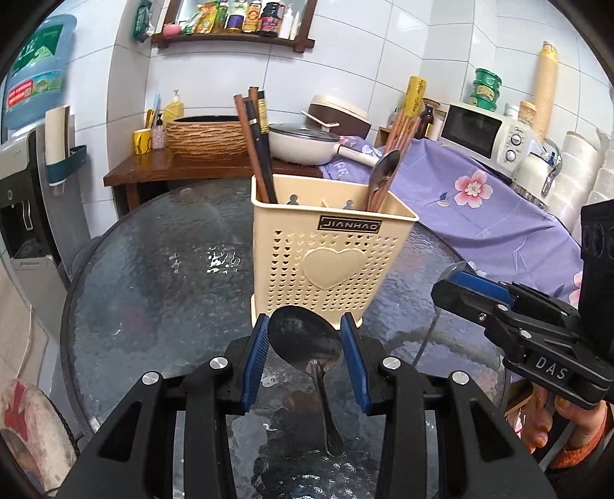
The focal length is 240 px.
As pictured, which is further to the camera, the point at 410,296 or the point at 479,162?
the point at 479,162

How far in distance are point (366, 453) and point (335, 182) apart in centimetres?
26.5

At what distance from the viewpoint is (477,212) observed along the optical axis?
645mm

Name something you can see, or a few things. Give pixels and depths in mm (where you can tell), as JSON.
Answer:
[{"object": "cream perforated utensil holder", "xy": [326, 261], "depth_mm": 197}, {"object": "woven basin", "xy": [209, 138], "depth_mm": 642}, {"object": "white pan", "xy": [303, 144], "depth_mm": 734}, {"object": "purple flowered cloth", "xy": [480, 200], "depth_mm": 650}, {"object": "round textured glass table", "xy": [154, 276]}, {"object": "dark metal spoon", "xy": [307, 346], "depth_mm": 115}]

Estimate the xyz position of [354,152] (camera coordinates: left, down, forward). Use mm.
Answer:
(-173, -380, 775)

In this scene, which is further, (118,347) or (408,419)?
(118,347)

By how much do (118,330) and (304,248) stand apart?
238 millimetres

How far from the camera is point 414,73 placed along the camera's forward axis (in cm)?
99.0

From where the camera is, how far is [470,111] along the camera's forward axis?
0.697 metres

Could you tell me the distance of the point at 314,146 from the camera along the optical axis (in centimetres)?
74.4

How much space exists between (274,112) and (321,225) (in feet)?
3.615

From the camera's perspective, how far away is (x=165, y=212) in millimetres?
423

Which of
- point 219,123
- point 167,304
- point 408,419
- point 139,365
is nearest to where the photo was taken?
point 408,419

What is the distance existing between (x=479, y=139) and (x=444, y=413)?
108.4cm

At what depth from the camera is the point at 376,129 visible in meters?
1.202

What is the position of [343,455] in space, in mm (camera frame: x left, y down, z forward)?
(-33, 176, 154)

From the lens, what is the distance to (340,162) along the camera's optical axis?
824mm

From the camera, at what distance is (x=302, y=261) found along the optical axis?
0.633 feet
